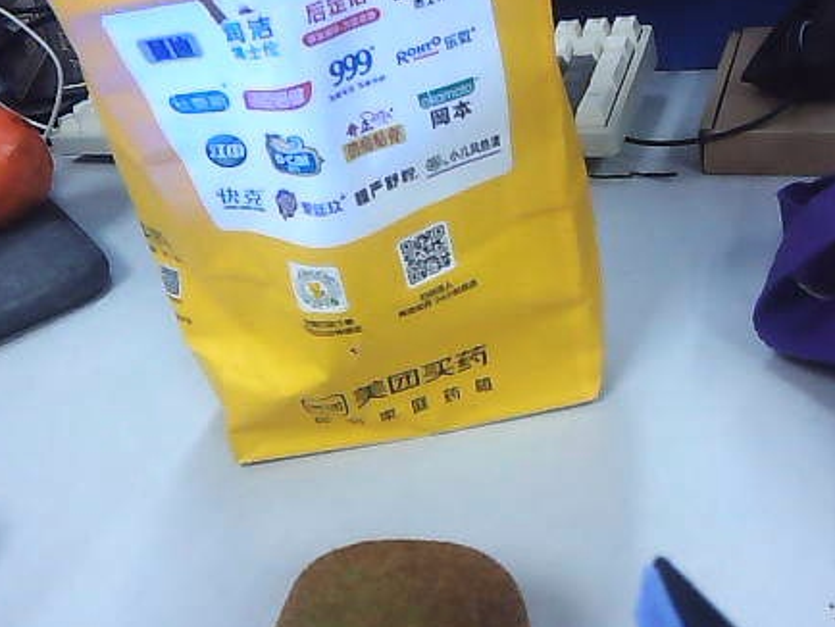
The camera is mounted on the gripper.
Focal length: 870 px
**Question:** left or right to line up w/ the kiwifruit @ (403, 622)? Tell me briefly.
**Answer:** Going by the photo, right.

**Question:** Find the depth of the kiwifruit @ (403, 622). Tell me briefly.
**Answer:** Roughly 9.0 in.

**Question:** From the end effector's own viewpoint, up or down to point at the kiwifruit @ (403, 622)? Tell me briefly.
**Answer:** Down.

